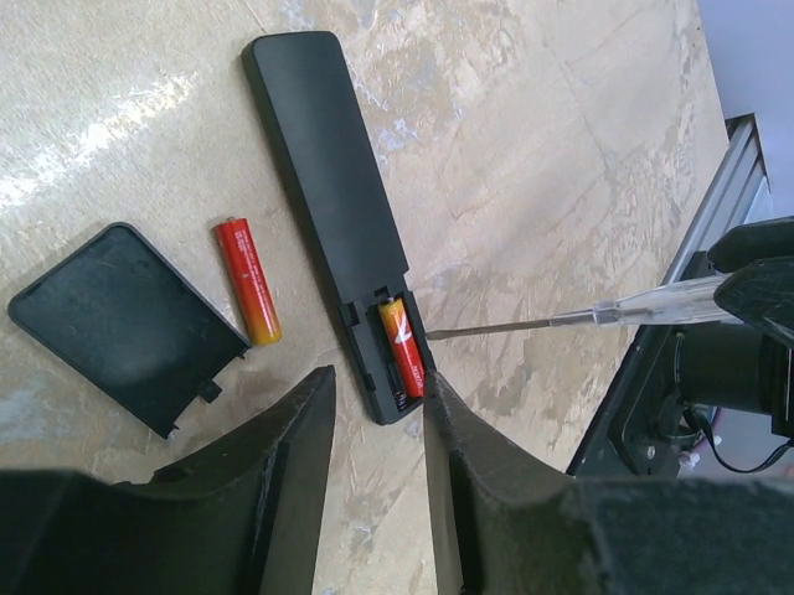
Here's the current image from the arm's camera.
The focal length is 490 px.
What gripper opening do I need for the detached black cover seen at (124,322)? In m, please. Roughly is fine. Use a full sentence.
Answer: The breadth of the detached black cover seen at (124,322) is about 0.04 m.
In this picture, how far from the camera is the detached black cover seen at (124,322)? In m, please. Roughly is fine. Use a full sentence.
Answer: In this image, the depth of the detached black cover seen at (124,322) is roughly 0.14 m.
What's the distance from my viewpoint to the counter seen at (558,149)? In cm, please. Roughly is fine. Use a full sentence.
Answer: In this image, the depth of the counter seen at (558,149) is roughly 29 cm.
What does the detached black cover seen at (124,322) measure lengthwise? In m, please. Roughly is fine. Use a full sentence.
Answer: The actual length of the detached black cover seen at (124,322) is close to 0.05 m.
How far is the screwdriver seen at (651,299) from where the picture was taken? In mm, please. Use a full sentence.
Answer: The z-distance from the camera to the screwdriver seen at (651,299) is 146 mm.
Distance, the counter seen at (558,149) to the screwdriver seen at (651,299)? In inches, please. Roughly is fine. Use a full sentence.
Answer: Going straight from the counter seen at (558,149) to the screwdriver seen at (651,299) covers 7 in.
